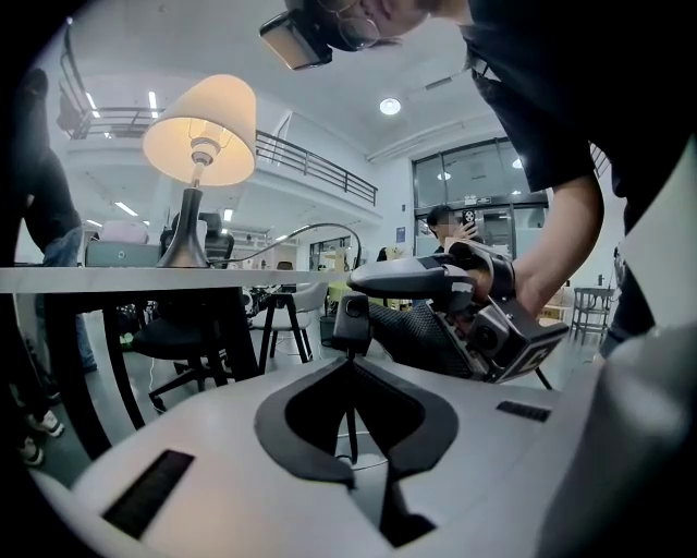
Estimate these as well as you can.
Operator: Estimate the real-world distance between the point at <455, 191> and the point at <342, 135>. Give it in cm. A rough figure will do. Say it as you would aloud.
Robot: three hundred fifty-seven centimetres
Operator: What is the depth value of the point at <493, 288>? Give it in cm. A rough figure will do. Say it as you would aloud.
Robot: eleven centimetres
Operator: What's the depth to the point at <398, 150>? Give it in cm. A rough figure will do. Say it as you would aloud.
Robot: four hundred seventeen centimetres
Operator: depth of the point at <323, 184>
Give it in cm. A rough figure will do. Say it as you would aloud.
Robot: three hundred fifty-seven centimetres
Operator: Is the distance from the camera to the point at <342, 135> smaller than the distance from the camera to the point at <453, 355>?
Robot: no
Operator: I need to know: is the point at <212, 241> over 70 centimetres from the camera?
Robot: yes
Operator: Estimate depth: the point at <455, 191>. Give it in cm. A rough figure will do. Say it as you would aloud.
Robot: three hundred sixty centimetres
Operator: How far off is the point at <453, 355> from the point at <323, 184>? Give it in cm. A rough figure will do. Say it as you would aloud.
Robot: four hundred twenty-two centimetres
